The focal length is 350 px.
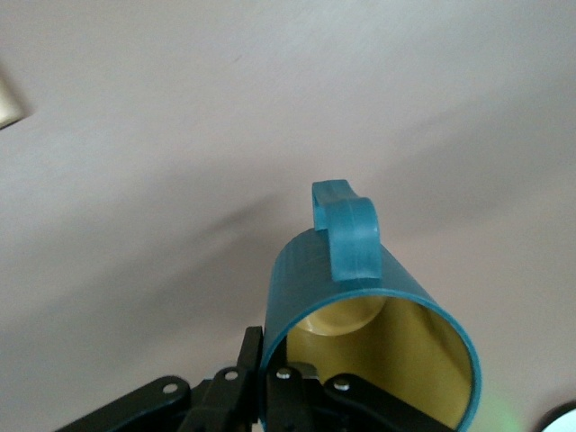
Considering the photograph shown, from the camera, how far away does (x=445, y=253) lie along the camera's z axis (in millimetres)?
348

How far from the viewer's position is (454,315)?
37.2 centimetres

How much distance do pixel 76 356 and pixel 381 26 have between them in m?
0.430

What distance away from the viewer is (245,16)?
272mm

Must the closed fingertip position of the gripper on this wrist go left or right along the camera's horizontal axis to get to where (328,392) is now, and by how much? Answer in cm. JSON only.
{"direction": "right", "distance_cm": 2.3}

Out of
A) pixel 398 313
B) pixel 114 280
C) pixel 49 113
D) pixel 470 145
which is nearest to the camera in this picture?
pixel 398 313

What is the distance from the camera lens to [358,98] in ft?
0.972

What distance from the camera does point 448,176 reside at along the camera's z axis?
323 millimetres

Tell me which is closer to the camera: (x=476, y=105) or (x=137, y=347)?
(x=476, y=105)

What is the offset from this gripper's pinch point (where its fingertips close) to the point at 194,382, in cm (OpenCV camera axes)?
(-9.3, 12.0, 21.4)

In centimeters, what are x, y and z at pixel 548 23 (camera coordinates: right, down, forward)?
(21.4, -16.0, 28.6)

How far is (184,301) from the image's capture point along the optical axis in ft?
1.139

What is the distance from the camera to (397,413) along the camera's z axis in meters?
0.095

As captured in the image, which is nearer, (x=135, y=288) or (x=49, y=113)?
(x=49, y=113)

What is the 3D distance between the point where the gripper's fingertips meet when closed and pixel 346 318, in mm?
60

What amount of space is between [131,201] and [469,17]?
1.070 feet

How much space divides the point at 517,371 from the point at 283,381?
0.412m

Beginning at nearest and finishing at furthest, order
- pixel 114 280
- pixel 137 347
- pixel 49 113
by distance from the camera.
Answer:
pixel 49 113 < pixel 114 280 < pixel 137 347

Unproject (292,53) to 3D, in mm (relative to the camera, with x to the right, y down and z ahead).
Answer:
(2, -134, 283)

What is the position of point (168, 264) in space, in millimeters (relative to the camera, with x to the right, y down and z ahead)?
(-117, 45, 334)

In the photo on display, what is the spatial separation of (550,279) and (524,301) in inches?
1.38

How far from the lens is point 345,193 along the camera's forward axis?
153mm

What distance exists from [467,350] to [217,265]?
251mm

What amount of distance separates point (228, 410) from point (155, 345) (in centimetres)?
30.7

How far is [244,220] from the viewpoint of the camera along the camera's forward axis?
0.324m

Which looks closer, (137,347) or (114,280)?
(114,280)

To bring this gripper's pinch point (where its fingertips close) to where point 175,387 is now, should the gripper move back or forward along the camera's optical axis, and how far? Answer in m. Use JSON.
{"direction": "back", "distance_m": 0.055}
